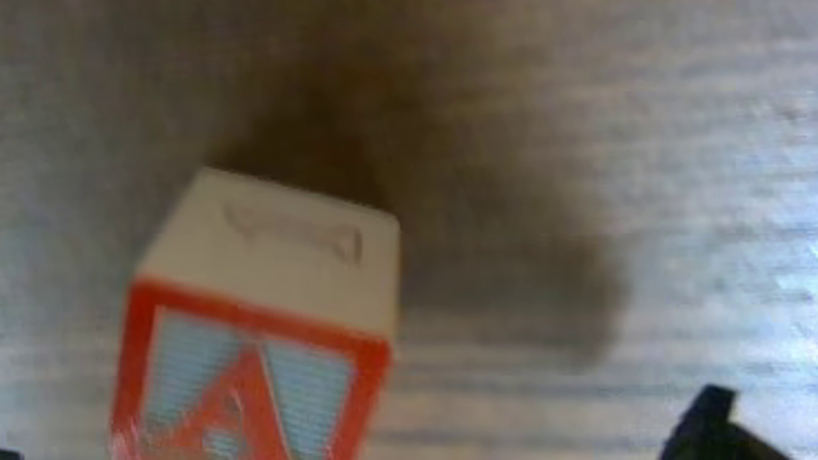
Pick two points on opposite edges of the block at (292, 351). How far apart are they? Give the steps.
Real size ≈ 2.9 cm
Edge pixels: (127, 309), (384, 375)
Apparent size = √((384 − 127)² + (375 − 309)²) = 265 px
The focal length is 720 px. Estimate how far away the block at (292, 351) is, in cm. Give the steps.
Depth = focal length × real size ÷ apparent size = 720 × 2.9 ÷ 265 = 7.9 cm
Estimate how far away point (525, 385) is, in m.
0.116
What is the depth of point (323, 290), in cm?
8.4
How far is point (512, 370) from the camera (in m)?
0.115
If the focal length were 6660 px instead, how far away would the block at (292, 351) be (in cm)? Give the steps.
Depth = focal length × real size ÷ apparent size = 6660 × 2.9 ÷ 265 = 72.9 cm
